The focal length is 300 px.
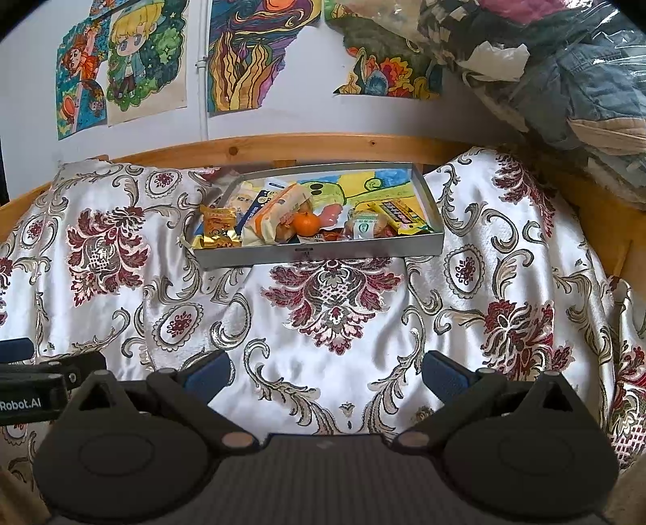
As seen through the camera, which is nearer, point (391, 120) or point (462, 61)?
point (462, 61)

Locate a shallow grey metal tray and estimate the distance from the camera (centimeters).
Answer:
(323,255), 38.7 centimeters

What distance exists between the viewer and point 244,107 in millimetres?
565

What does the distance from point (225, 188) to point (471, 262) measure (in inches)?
18.49

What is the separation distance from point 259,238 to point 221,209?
0.363ft

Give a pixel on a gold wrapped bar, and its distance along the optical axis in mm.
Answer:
[218, 228], 413 mm

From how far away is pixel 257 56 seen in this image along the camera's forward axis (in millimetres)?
504

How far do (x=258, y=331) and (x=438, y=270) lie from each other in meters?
0.233

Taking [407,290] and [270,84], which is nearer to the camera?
[407,290]

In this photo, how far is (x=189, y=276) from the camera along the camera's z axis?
41.7cm

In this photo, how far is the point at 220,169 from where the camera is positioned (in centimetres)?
55.8

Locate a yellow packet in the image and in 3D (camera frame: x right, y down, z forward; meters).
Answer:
[400,214], at (0.107, -0.095, 0.422)

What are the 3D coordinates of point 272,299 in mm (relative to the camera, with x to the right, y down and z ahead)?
(-64, 23, 352)

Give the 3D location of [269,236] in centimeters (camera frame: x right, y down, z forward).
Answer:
(-7.3, -5.5, 37.3)

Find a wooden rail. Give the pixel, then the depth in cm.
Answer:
[323,148], 54.9 cm

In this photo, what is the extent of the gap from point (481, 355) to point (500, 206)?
0.685ft

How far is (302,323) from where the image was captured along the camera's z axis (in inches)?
13.61

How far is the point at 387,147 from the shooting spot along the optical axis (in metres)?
0.541

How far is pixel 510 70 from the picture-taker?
27.3 centimetres

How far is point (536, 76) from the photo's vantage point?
251 millimetres

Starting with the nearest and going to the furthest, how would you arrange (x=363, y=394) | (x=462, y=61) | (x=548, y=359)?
(x=548, y=359) → (x=363, y=394) → (x=462, y=61)
